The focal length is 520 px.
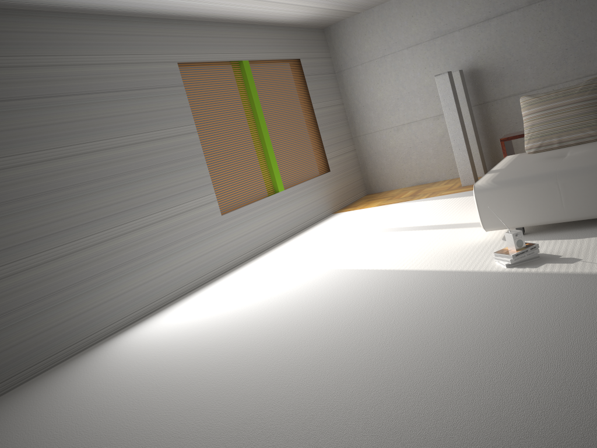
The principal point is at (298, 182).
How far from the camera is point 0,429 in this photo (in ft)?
11.1

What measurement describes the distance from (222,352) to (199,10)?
13.9ft

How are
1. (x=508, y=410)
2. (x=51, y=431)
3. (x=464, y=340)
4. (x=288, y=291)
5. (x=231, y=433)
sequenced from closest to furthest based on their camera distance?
(x=508, y=410)
(x=231, y=433)
(x=464, y=340)
(x=51, y=431)
(x=288, y=291)

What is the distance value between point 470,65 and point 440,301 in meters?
5.64

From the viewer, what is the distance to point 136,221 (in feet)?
17.5

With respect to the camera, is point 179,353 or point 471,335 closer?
point 471,335

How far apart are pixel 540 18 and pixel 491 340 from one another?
6.23m

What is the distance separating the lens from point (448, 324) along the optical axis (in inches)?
122

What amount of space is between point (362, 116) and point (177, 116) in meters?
4.17

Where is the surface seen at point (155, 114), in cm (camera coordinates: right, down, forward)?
(-161, -77, 580)

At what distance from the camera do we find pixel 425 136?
877 cm

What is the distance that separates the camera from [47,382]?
4042 mm

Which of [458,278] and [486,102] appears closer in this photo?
[458,278]

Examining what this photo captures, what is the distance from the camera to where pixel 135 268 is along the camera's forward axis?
5.23 meters

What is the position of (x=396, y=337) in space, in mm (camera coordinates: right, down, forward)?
(595, 936, 3121)

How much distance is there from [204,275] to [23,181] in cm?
227

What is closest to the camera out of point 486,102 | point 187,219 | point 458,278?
point 458,278

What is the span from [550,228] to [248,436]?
3.22m

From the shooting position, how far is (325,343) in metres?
3.32

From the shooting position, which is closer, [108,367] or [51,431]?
[51,431]

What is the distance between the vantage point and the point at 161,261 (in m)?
5.51

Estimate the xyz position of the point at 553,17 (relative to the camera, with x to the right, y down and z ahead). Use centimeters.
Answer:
(366, -237, 739)

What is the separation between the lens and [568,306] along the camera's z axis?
2.91 metres
